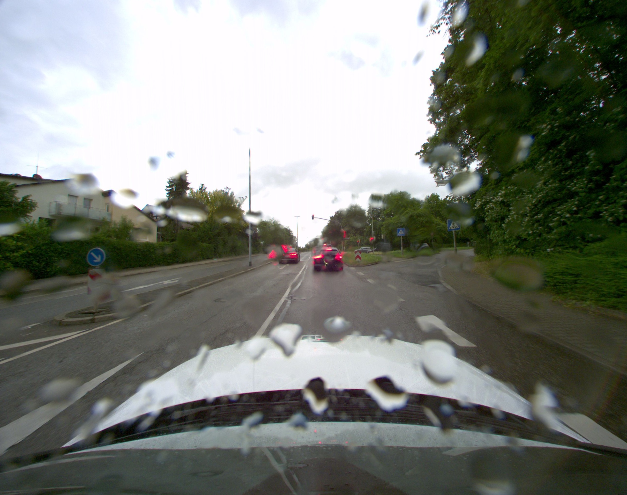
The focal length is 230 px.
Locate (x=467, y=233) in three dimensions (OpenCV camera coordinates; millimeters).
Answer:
(10359, -876, 16212)

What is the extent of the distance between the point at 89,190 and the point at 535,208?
37.6 meters

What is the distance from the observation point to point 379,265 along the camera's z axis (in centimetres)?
1829

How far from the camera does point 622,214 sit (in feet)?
16.6

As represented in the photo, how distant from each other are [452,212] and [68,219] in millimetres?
35766

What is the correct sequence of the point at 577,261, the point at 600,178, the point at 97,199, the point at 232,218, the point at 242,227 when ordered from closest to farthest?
the point at 577,261, the point at 600,178, the point at 97,199, the point at 232,218, the point at 242,227

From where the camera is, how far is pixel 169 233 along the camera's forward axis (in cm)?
3477

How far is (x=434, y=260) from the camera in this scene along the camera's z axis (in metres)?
21.1

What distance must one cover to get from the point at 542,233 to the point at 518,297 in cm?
194

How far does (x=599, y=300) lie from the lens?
4757mm

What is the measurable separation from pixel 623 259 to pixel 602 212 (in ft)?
5.75

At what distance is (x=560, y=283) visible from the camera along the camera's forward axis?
5726 mm

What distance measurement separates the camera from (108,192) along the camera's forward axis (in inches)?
1061

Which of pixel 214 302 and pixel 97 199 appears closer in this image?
pixel 214 302

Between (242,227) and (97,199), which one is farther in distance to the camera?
(242,227)

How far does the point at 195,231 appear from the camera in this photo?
3791 centimetres

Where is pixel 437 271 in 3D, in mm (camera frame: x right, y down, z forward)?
(6536, 1373, 12827)

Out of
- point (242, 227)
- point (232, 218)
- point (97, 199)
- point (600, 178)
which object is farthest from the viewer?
point (242, 227)

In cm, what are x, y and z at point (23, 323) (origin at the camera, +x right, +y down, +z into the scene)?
(-606, 158, 482)

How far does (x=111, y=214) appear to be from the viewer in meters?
26.9

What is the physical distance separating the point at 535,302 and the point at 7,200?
31.3 meters

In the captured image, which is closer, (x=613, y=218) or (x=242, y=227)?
(x=613, y=218)

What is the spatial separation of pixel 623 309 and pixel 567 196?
3379 mm
